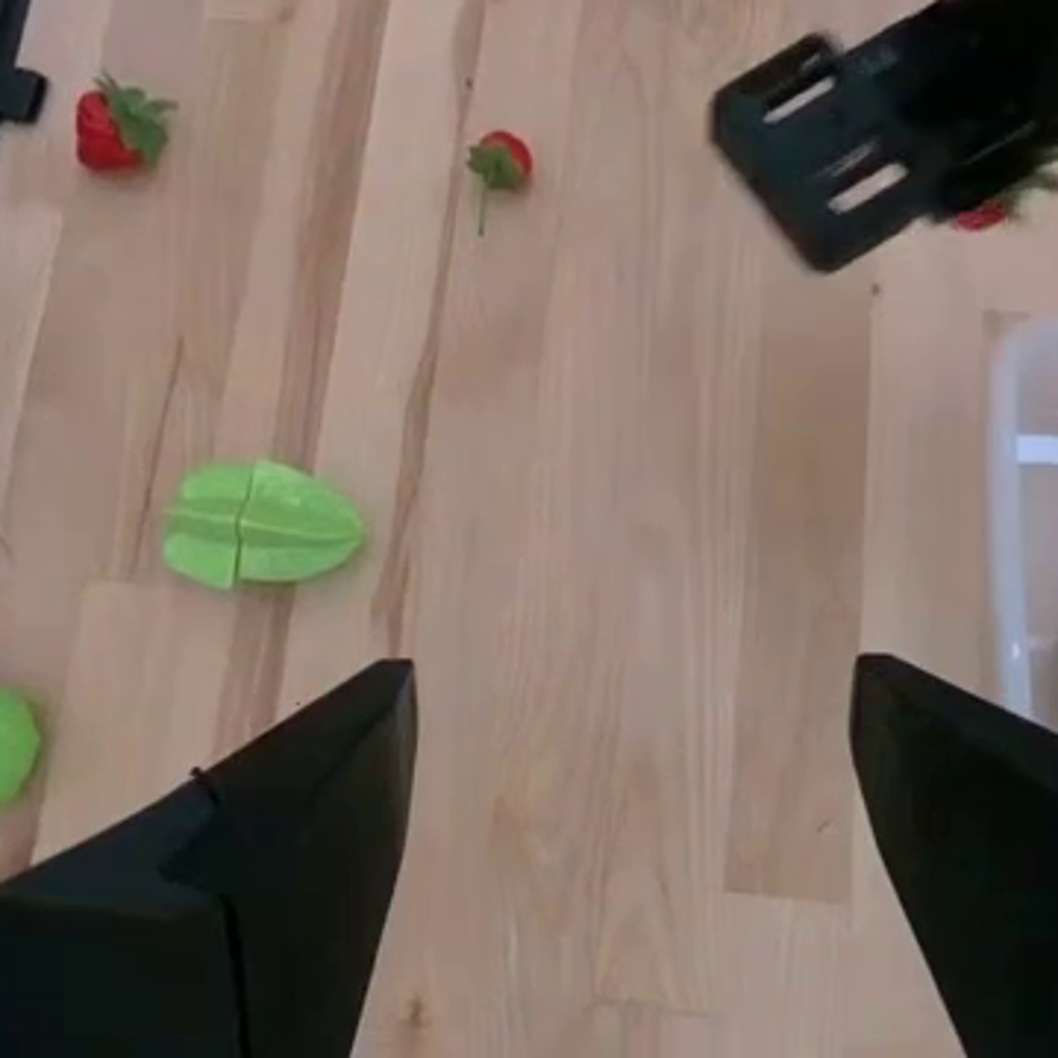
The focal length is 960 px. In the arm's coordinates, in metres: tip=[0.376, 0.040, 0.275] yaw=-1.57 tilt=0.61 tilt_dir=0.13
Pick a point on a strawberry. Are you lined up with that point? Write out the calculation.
Strawberry: at (119, 116)
Spot straight below the gripper: (625, 751)
Gap right in the image ≈ -0.220 m
Gap up in the image ≈ 0.275 m
Image right, in the arm's axes = (cos(yaw), sin(yaw)) = (cos(-1.57), sin(-1.57)) = (0.001, -1.000)
Image up, in the arm's axes = (-sin(yaw), cos(yaw)) = (1.000, 0.001)
Move = gap right × image right + gap up × image up = -0.220 × (0.001, -1.000) + 0.275 × (1.000, 0.001) = (0.275, 0.220) m
Goal = tip + move = (0.376, 0.040) + (0.275, 0.220) = (0.651, 0.260) m
Distance to move = √(0.275² + 0.220²) = 0.352 m
Lined up (within 0.02 m)? 0.352 ≥ 0.02, so no
